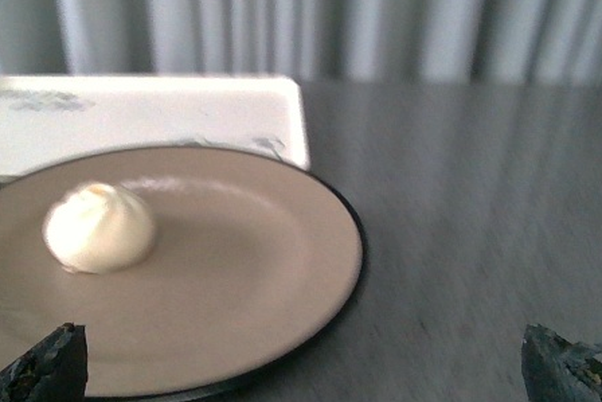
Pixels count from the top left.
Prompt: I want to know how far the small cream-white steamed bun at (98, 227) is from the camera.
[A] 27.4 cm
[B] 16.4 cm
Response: A

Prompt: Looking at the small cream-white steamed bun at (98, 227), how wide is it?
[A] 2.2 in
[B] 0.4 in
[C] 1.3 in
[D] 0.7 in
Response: A

